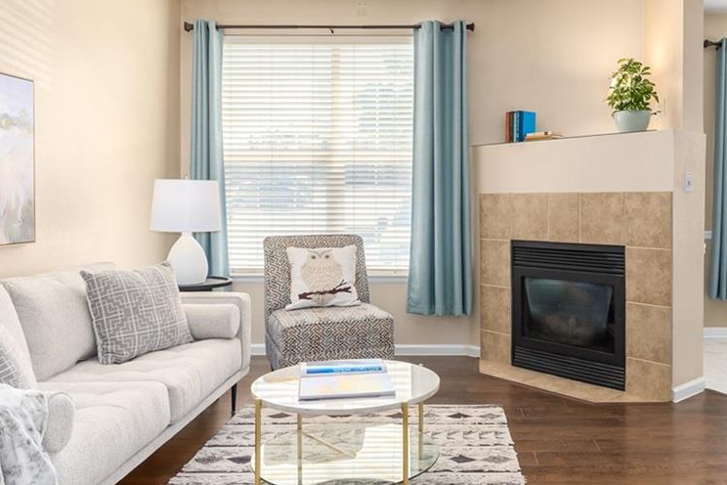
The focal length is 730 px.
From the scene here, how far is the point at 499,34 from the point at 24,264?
3.51 m

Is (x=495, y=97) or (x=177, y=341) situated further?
(x=495, y=97)

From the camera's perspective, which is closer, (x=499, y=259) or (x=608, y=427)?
(x=608, y=427)

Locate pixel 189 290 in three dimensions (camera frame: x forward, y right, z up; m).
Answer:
(4.62, -1.03, -0.28)

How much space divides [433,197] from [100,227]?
7.26 feet

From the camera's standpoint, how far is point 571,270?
15.2ft

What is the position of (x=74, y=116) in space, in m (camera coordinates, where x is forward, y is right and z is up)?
(4.17, -1.53, 0.69)

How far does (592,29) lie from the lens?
5.28 meters

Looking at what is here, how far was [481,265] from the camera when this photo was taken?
17.5 ft

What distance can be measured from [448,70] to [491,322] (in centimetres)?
186

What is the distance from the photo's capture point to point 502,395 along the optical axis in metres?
4.36

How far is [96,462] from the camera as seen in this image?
2494mm

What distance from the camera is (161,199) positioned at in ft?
15.5

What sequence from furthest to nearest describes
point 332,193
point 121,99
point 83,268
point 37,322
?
1. point 332,193
2. point 121,99
3. point 83,268
4. point 37,322

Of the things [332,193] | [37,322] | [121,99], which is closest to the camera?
[37,322]

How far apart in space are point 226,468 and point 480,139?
10.5 ft

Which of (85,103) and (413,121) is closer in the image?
(85,103)

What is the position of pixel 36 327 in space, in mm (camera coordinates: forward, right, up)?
(3238, -1321, -341)

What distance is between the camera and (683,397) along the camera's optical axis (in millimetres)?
4178

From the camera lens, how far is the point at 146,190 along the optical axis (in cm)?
517

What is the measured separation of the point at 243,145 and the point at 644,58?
3097 millimetres

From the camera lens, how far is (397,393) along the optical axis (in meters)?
2.76

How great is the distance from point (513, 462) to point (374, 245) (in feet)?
8.78
